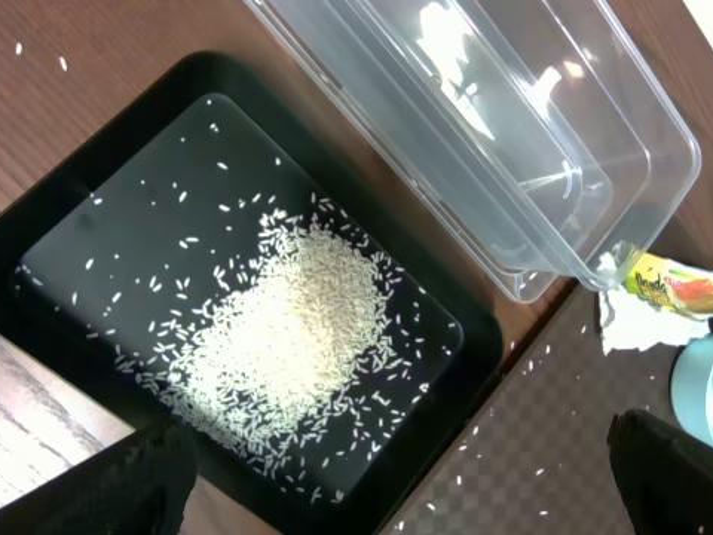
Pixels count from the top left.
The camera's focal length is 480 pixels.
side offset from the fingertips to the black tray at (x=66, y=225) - left: 19 centimeters
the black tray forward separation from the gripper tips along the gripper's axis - 18 centimeters
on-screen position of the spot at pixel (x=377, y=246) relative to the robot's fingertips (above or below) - above
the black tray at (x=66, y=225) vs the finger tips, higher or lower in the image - higher
